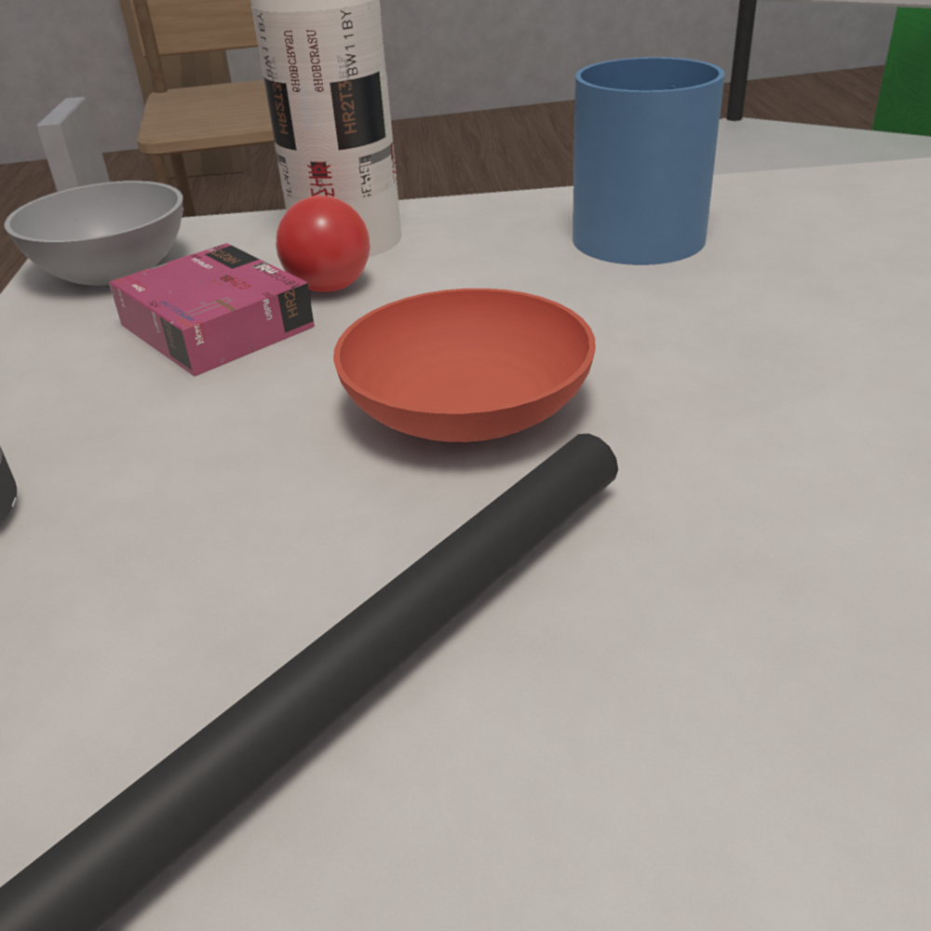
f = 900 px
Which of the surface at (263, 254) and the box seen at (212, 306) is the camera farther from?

The surface at (263, 254).

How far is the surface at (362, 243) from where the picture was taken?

536 millimeters.

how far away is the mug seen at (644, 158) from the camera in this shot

531 millimeters.

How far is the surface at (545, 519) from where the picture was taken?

341 millimeters.

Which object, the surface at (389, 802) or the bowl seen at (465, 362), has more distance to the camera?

The bowl seen at (465, 362).

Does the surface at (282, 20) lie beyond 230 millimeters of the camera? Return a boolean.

True

